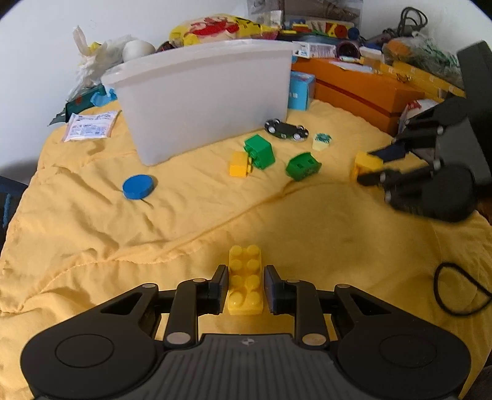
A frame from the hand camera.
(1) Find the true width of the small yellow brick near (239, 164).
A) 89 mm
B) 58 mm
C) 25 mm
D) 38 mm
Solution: C
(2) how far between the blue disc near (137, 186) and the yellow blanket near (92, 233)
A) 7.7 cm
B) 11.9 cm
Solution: A
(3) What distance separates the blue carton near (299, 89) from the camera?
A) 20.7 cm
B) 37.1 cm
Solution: B
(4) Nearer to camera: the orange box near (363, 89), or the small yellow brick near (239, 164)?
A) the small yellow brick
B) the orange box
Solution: A
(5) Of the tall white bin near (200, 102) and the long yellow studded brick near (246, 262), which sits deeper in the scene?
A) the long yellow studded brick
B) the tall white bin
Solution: B
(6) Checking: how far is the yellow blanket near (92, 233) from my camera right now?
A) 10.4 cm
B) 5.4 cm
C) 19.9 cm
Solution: C
